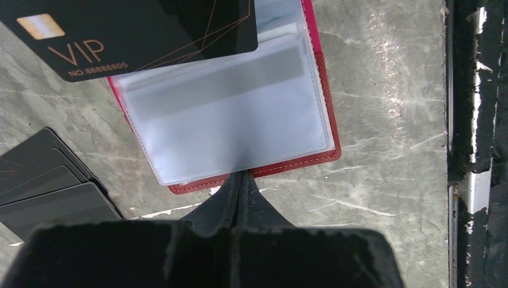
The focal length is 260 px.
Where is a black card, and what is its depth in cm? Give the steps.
Position in the image: (137, 30)
Edges: (22, 40), (257, 40)
Size in pixels = 257 - 22 = 235 px
Physical size ≈ 8.5 cm
Distance from the camera = focal length * physical size / size in pixels = 260 * 8.5 / 235 = 9.4 cm
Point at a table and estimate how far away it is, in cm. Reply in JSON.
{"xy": [384, 180], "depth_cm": 14.8}
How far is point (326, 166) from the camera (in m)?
0.147
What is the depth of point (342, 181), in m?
0.151
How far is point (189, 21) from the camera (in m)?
0.092
